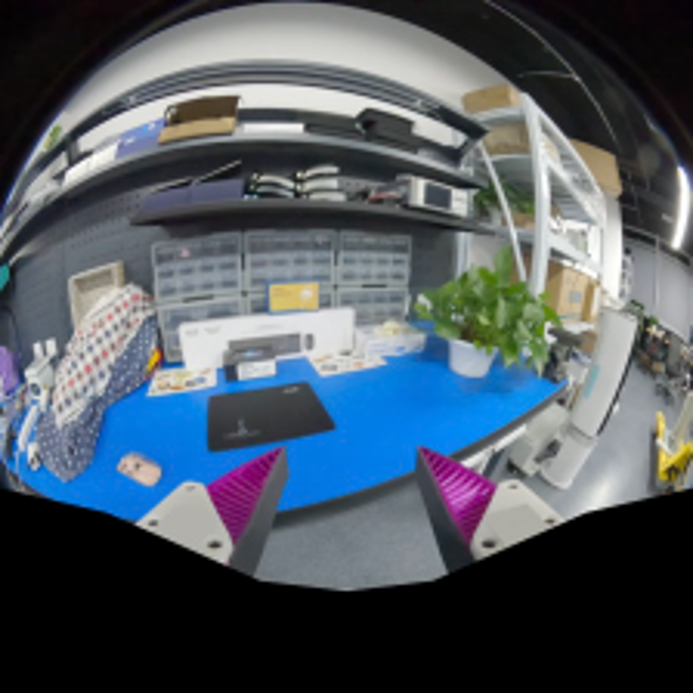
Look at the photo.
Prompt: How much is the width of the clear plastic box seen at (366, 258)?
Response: 0.17 metres

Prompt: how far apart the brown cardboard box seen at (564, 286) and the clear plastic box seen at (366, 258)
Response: 1.00 metres

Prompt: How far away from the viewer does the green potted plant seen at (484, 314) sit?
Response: 0.64 metres

